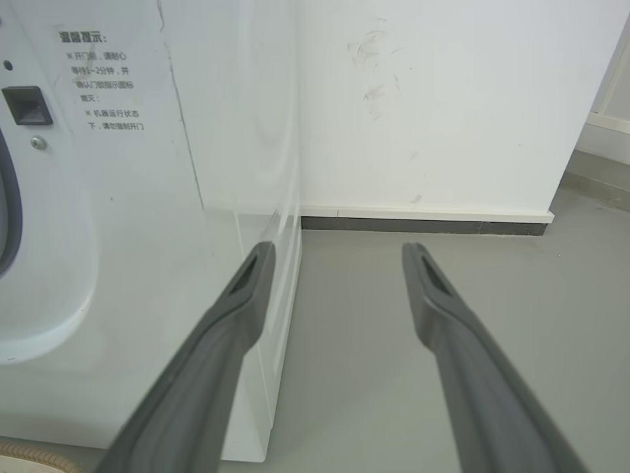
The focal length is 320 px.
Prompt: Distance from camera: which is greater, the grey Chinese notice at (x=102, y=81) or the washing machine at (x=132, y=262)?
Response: the washing machine

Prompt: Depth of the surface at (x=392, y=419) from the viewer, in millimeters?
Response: around 497mm

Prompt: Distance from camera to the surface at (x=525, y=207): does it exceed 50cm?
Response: yes

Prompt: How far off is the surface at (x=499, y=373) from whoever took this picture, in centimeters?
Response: around 6.4cm

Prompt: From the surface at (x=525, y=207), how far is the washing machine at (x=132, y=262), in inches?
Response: around 37.7in

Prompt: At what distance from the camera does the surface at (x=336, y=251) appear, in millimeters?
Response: around 864mm

